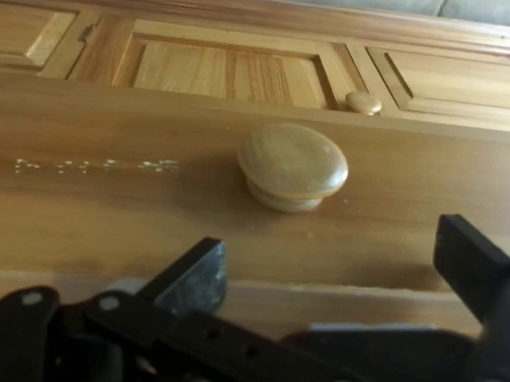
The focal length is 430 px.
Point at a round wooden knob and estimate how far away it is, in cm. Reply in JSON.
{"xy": [363, 101], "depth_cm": 53.0}
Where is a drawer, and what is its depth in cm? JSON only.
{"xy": [452, 84], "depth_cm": 62.2}
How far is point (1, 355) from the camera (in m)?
0.086
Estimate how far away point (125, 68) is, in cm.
53.6
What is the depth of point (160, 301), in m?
0.107
